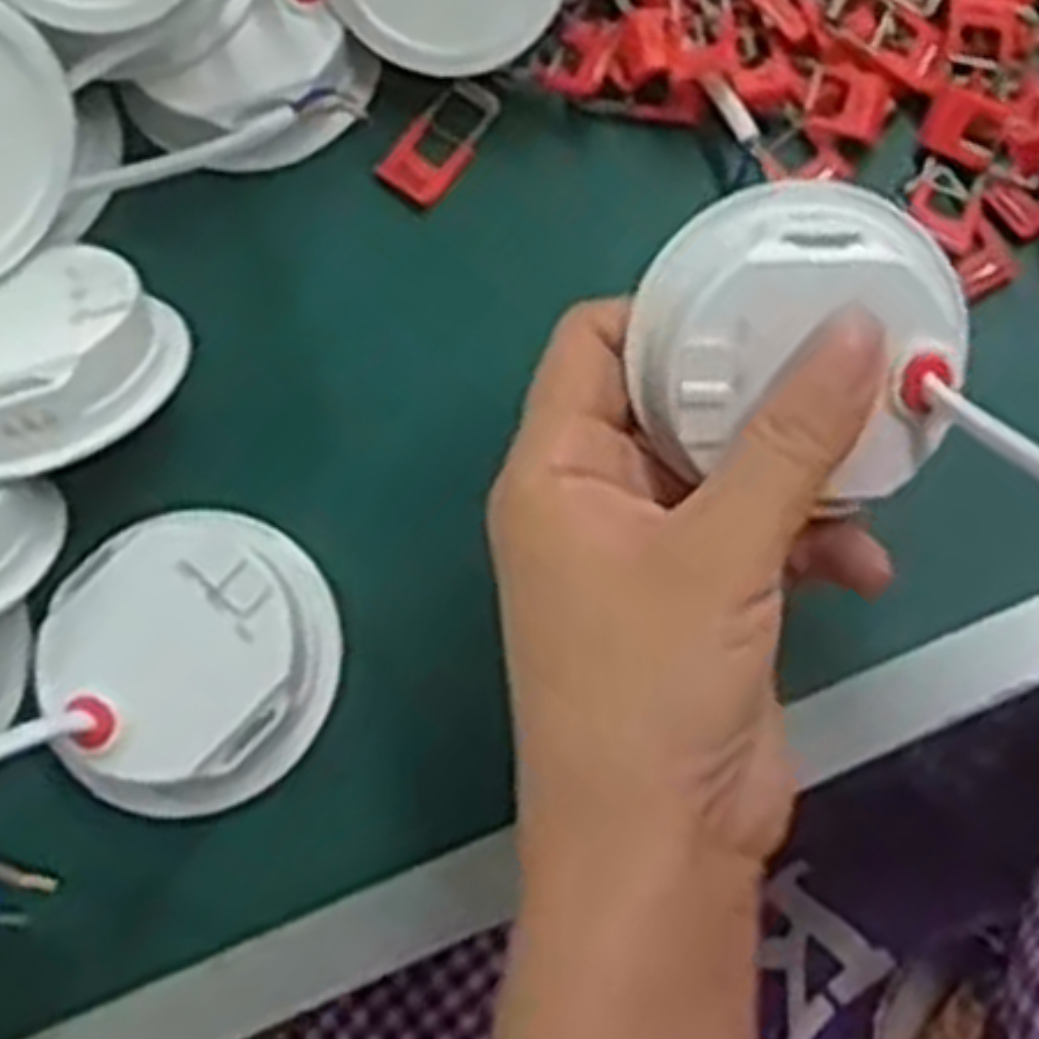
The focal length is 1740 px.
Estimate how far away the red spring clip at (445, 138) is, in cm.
47.5
